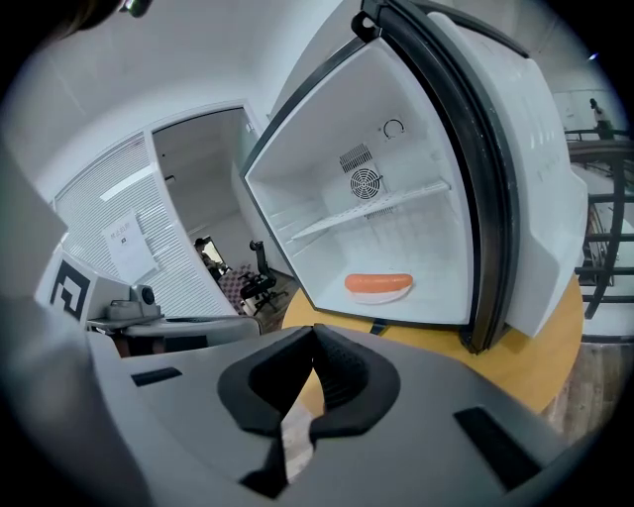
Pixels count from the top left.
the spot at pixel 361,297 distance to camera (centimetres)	36.0
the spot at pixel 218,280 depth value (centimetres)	227.7
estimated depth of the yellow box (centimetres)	No yellow box in this image
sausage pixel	378,283
